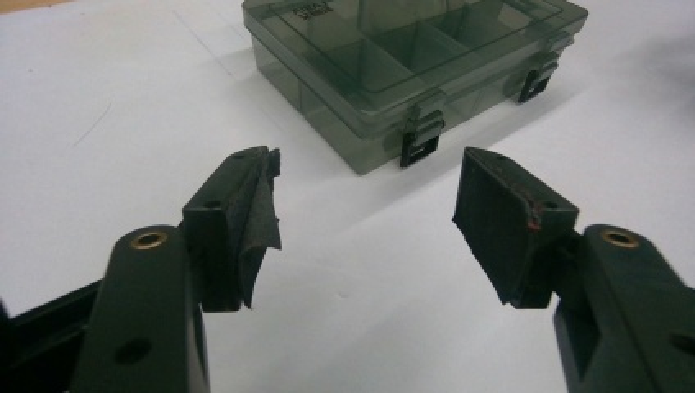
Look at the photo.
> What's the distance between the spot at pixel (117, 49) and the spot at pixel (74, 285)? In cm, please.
18.8 centimeters
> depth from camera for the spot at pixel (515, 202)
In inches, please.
3.3 inches
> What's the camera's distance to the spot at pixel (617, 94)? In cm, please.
28.1 centimeters
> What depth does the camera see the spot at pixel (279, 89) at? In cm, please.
24.3 centimeters
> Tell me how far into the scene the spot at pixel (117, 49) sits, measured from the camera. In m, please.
0.260 meters
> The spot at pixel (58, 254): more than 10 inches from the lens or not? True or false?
false
